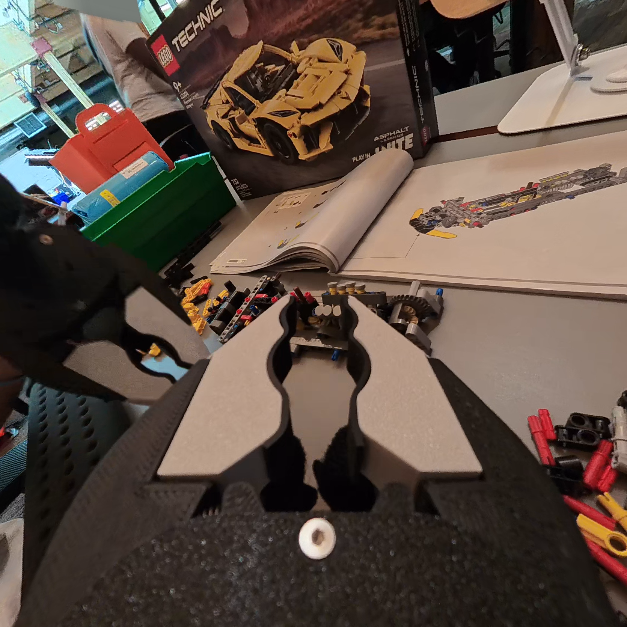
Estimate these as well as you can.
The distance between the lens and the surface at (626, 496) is 11.5 cm.
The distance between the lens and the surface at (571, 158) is 26.7 cm.
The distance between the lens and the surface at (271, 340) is 10.2 cm.
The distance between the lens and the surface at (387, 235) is 31.2 cm.
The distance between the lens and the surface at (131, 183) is 118.3 cm.
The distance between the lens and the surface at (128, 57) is 146.7 cm.
